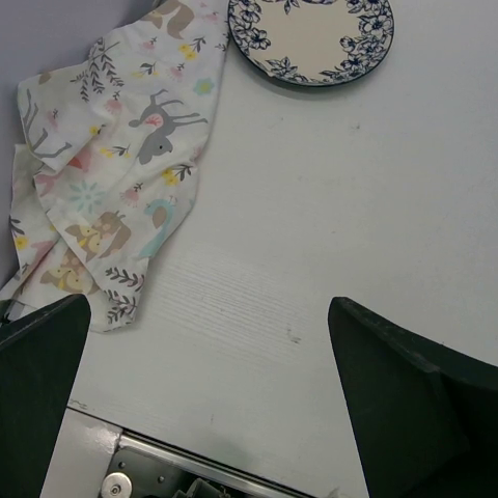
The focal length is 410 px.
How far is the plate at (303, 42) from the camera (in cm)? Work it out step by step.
Real size ≈ 19.8 cm
Edge pixels: (236, 43), (391, 43)
Size in pixels = 391 - 236 = 155 px
Depth = focal length × real size / size in pixels = 410 × 19.8 / 155 = 52.4 cm
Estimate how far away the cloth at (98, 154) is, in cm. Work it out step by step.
Real size ≈ 18.4 cm
Edge pixels: (26, 141), (198, 172)
Size in pixels = √((198 - 26)² + (172 - 141)²) = 175 px
Depth = focal length × real size / size in pixels = 410 × 18.4 / 175 = 43.1 cm
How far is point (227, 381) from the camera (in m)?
0.41
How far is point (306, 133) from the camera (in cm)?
49.4
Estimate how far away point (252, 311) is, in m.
0.43
